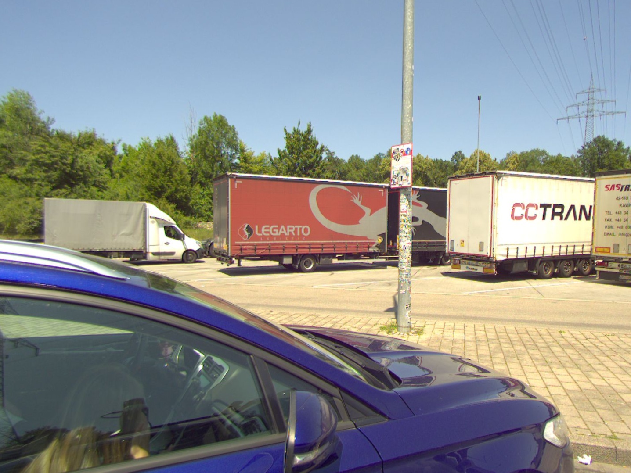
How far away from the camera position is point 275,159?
4612 cm

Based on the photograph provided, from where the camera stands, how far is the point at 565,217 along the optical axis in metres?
17.2

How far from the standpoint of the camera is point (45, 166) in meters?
37.9

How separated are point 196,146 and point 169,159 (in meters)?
3.77

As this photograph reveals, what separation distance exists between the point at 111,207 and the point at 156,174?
652 inches

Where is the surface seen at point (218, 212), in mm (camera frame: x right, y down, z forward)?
(-4051, -949, 18538)

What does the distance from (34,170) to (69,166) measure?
8.42ft

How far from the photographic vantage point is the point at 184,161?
45396 mm

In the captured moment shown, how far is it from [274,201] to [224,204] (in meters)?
2.08

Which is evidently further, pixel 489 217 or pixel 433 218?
pixel 433 218

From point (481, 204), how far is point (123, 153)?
130 ft

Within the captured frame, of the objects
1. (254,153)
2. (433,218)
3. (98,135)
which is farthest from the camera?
(98,135)

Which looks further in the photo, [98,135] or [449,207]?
[98,135]

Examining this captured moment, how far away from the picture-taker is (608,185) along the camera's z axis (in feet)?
49.3

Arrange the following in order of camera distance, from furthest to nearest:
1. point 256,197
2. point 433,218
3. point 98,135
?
point 98,135 > point 433,218 > point 256,197

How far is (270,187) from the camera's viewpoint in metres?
18.4

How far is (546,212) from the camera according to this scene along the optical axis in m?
16.7

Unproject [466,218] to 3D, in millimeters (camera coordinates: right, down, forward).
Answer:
(5882, -669, 16433)

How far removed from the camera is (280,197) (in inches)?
732

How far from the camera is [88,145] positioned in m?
45.3

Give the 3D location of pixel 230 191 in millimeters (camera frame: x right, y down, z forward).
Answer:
(-3371, -1714, 17626)

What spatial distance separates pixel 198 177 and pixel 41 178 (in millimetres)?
13107

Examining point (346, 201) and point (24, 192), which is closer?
point (346, 201)
